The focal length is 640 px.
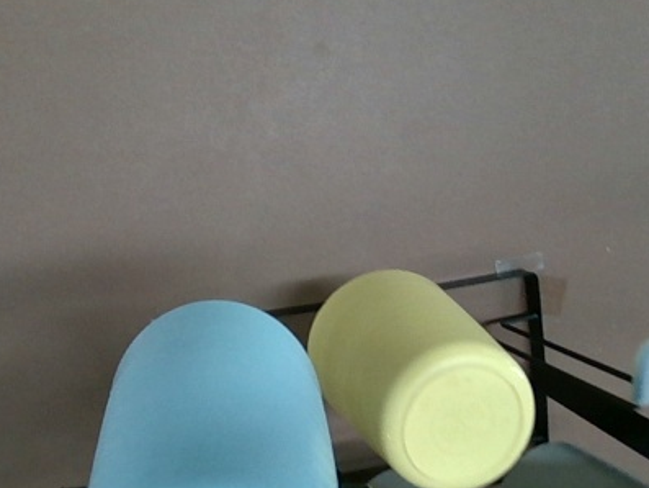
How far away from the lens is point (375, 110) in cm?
37.4

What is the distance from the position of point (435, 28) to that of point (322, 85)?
0.073 meters

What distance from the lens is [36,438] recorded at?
0.348m

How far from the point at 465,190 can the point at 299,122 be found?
10.8 centimetres

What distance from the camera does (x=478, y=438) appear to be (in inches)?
9.46

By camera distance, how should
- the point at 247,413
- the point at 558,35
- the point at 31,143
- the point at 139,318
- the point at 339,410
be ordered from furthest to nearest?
the point at 558,35
the point at 139,318
the point at 31,143
the point at 339,410
the point at 247,413

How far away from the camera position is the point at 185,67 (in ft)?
1.138

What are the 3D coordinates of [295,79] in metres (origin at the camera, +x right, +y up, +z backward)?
(-0.017, 0.092, -0.361)

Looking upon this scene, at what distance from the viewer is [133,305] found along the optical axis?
0.353 meters

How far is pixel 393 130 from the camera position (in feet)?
1.239

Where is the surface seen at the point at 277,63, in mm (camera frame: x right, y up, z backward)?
(-27, 101, -358)

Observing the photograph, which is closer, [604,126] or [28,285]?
[28,285]

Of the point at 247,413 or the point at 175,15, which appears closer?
the point at 247,413

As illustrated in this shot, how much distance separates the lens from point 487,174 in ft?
1.293

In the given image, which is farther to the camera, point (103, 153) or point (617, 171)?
point (617, 171)

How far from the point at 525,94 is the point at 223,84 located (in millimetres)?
179

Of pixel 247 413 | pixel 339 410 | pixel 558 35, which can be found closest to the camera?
pixel 247 413

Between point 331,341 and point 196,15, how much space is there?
0.192 m

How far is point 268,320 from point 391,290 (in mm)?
101

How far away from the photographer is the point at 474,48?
0.383 m

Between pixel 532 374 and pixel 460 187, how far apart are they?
0.119m

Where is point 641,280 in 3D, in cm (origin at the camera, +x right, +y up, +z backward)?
(20.1, -2.4, -42.6)

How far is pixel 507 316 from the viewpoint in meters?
0.407
